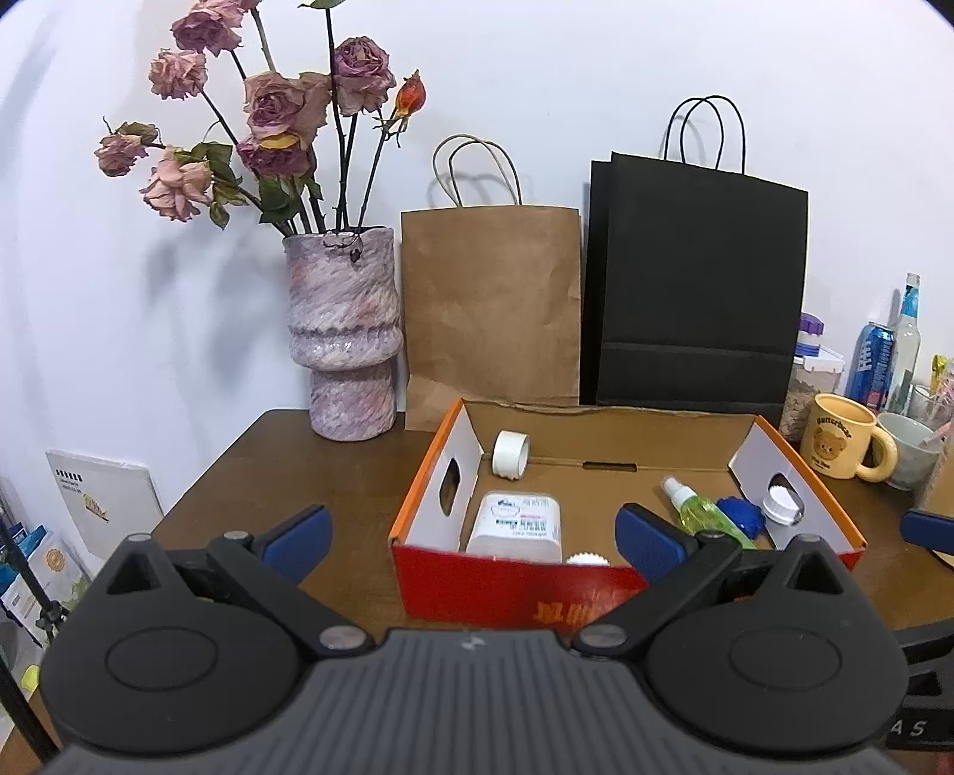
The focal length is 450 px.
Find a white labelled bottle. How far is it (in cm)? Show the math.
Pixel: (520, 525)
Edge pixels: (474, 524), (560, 530)
Size in pixels = √((560 − 474)² + (530 − 524)²) = 86 px
True size ≈ 6.2 cm
Depth = focal length × true size ÷ size in pixels = 450 × 6.2 ÷ 86 = 32.4 cm
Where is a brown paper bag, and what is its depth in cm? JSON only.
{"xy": [491, 310], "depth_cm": 49.2}
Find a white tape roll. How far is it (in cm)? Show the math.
Pixel: (510, 452)
Edge pixels: (506, 479), (514, 431)
Size in pixels = √((514 − 506)² + (479 − 431)²) = 49 px
True size ≈ 4.7 cm
Depth = focal length × true size ÷ size in pixels = 450 × 4.7 ÷ 49 = 43.2 cm
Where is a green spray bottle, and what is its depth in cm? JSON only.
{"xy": [701, 511], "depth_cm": 33.6}
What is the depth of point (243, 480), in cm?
42.7
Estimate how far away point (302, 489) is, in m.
0.42
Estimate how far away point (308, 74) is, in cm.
29.1
